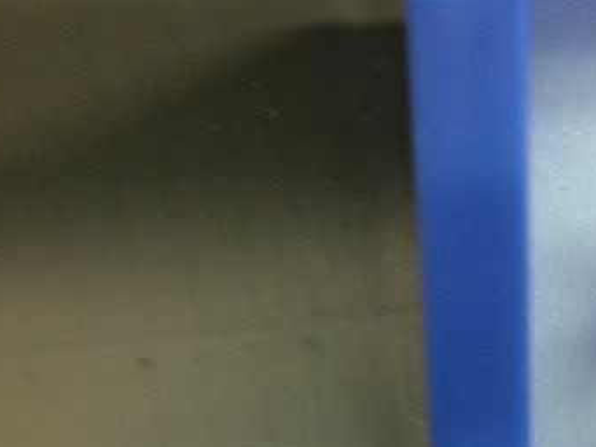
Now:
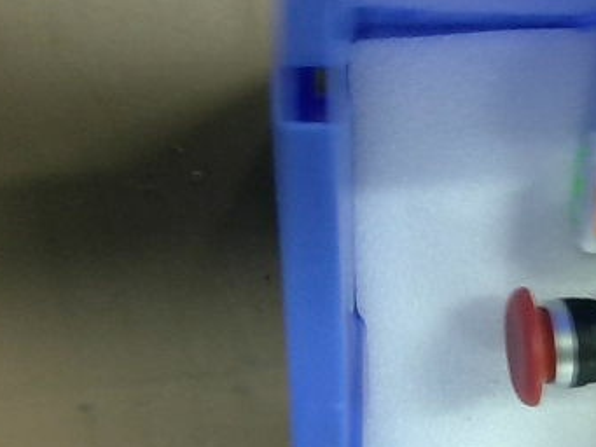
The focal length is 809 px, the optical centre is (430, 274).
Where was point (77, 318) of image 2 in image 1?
[139, 266]
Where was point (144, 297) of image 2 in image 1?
[210, 245]
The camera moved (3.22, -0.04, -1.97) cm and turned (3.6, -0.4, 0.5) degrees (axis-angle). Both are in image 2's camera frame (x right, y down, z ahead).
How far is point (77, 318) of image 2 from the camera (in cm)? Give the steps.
In image 1: (139, 266)
Lens distortion: small
Without the rotation = (139, 266) rotated by (-3.6, 0.4, -0.5) degrees = (145, 319)
Disparity in x = 145 - 77 = 68 px
Pixels from centre = 145 - 430 = -285 px
Depth = (focal length * move right - pixels from centre * move ahead) / disparity = (809 * 3.22 - (-285) * (-1.97)) / 68 = (2604.98 - 561.45) / 68 = 2043.53 / 68 = 30.1 cm
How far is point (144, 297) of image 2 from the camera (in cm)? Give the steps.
In image 1: (210, 245)
Lens distortion: small
Without the rotation = (210, 245) rotated by (-3.6, 0.4, -0.5) degrees = (216, 298)
Disparity in x = 216 - 144 = 72 px
Pixels from centre = 216 - 430 = -214 px
Depth = (focal length * move right - pixels from centre * move ahead) / disparity = (809 * 3.22 - (-214) * (-1.97)) / 72 = (2604.98 - 421.58) / 72 = 2183.4 / 72 = 30.3 cm
